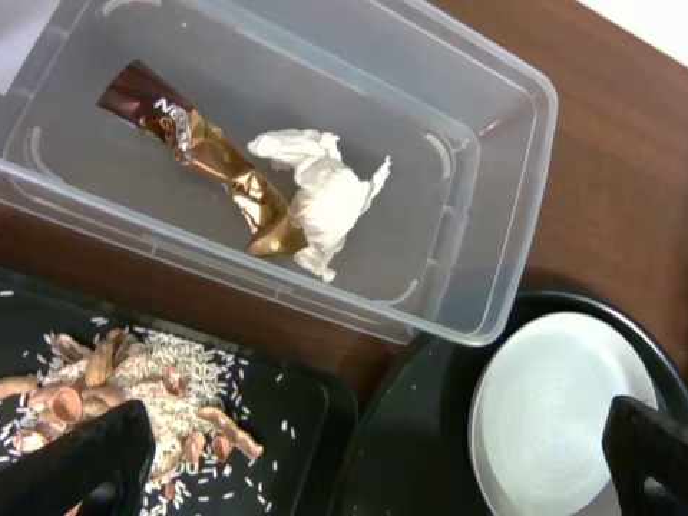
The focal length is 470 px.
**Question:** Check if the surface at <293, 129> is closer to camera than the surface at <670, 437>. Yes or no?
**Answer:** No.

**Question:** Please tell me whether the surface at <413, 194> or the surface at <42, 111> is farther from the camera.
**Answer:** Measured from the camera, the farther of the surface at <413, 194> and the surface at <42, 111> is the surface at <413, 194>.

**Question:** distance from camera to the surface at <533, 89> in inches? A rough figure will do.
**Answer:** In camera coordinates, the surface at <533, 89> has a depth of 12 inches.

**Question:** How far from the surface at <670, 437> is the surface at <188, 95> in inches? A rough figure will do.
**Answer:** A straight line from the surface at <188, 95> to the surface at <670, 437> would be 13 inches long.

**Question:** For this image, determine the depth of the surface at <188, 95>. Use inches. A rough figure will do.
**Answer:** Relative to the camera, the surface at <188, 95> sits at a depth of 13 inches.

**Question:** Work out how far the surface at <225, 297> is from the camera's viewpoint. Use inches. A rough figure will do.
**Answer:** The surface at <225, 297> lies at roughly 13 inches from the camera.

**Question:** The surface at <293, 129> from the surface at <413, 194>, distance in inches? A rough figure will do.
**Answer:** The segment joining the surface at <293, 129> and the surface at <413, 194> has a length of 4 inches.

